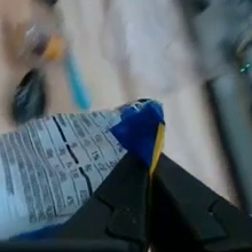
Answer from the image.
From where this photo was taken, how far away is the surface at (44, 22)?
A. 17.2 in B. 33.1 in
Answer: A
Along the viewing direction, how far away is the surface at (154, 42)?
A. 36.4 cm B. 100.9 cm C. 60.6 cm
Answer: C
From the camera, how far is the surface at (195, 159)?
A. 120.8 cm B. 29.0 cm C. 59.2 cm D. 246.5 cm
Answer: C
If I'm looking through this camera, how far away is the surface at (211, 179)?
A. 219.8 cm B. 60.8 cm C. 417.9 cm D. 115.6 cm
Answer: B
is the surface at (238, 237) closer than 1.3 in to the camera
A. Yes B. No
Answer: B
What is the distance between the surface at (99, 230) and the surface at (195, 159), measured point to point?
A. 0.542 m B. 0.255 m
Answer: A
